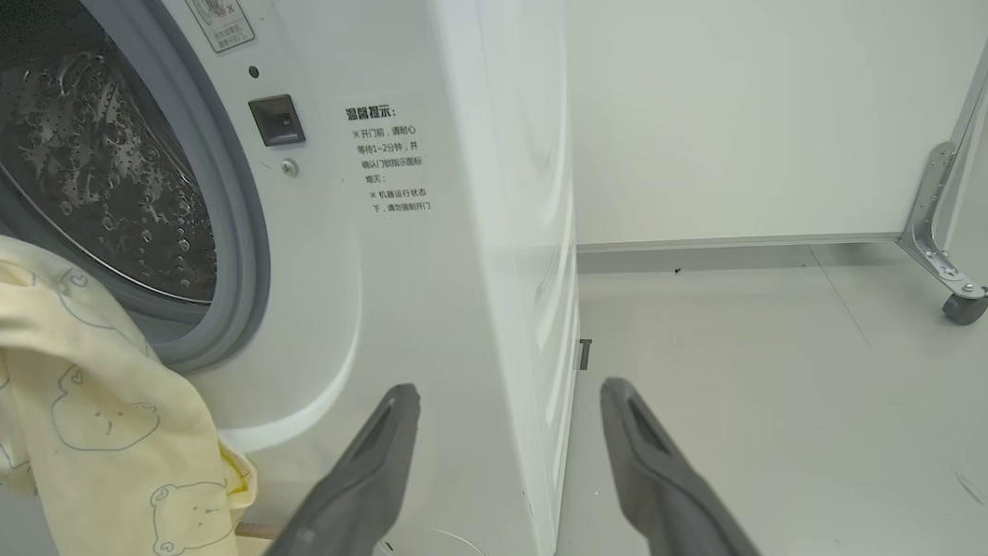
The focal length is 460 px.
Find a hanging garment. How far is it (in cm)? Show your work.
Position in the image: (93, 420)
Edge pixels: (4, 485), (166, 367)
Size in pixels = √((166 − 4)² + (485 − 367)²) = 200 px
True size ≈ 12.6 cm
Depth = focal length × true size / size in pixels = 460 × 12.6 / 200 = 29.0 cm
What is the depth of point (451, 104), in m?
0.18
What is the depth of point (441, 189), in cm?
20.5
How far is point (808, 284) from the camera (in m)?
0.84
